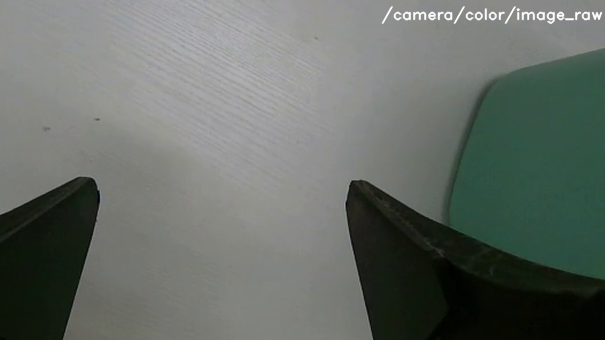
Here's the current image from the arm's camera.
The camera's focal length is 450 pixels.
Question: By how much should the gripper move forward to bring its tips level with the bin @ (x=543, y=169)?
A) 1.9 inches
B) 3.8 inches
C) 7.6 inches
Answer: B

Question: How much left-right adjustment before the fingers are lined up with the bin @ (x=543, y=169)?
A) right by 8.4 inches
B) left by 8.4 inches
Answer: A

